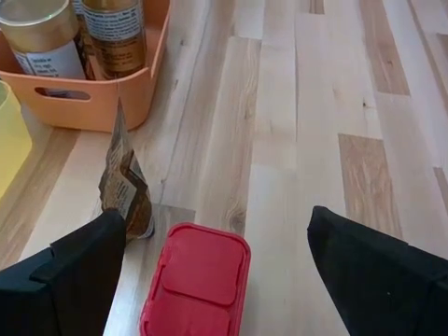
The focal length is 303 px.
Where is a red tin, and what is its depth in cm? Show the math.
Location: (197, 291)
Edges: (153, 277), (244, 291)
Size in pixels = √((244 − 153)² + (291 − 277)²) = 92 px
Real size ≈ 4.8 cm
Depth = focal length × real size / size in pixels = 303 × 4.8 / 92 = 15.8 cm
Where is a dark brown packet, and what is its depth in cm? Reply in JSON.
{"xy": [125, 182], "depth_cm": 21.1}
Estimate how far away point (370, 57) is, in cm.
38.9
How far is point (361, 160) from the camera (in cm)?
30.1
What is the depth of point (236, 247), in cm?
16.6
